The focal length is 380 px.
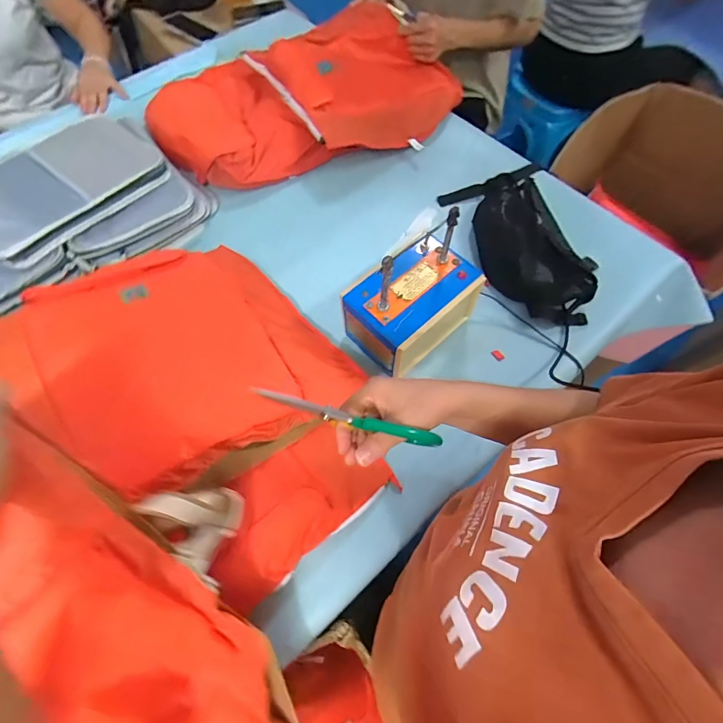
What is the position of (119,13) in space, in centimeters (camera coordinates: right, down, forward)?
(-73.4, -105.7, 115.6)

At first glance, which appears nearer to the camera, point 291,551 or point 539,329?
point 291,551

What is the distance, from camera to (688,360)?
45.43 inches

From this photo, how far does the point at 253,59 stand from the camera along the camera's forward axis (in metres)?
0.828

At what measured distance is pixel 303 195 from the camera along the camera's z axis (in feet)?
2.331

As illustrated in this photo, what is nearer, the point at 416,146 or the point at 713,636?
the point at 713,636

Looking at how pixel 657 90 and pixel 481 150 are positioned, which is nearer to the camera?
pixel 481 150

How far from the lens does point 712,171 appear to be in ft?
3.794

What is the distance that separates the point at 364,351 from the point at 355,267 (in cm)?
21.4

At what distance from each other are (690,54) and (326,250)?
5.365ft

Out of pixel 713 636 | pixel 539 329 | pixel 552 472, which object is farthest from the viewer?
pixel 539 329

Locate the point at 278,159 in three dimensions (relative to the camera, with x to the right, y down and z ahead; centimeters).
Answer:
(-17.5, -42.3, 79.7)

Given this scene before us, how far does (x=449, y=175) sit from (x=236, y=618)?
82.3cm

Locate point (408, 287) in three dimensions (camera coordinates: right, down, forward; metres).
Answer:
(0.066, -0.105, 0.538)

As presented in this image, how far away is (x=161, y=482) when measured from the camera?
1.414 feet

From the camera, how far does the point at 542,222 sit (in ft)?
2.123

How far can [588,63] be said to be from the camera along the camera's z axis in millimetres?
1274

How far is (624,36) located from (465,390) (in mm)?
1547

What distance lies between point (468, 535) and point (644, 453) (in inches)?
4.90

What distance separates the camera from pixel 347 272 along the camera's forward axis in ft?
2.435

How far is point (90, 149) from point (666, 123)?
1428 mm

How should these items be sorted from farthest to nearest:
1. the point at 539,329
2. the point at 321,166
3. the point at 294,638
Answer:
the point at 321,166, the point at 539,329, the point at 294,638

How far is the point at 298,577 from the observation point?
494 millimetres
